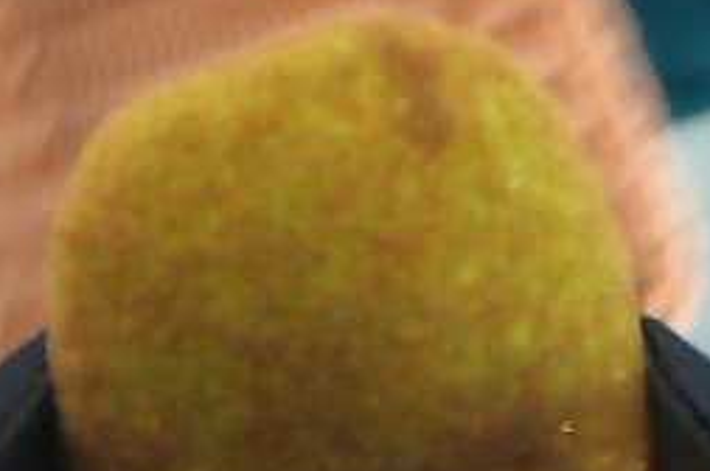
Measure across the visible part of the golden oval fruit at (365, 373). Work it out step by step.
Actual span ≈ 5.0 cm
Opposite edges: (55, 382), (644, 365)
Span in pixels = √((644 − 55)² + (382 − 365)²) = 589 px
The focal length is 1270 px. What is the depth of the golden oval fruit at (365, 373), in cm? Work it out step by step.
Depth = focal length × actual span / span in pixels = 1270 × 5.0 / 589 = 10.8 cm
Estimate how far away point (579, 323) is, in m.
0.106
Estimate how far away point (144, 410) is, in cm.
10.4
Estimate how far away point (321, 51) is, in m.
0.116
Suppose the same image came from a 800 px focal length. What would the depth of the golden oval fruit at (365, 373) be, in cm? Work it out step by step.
Depth = focal length × actual span / span in pixels = 800 × 5.0 / 589 = 6.8 cm
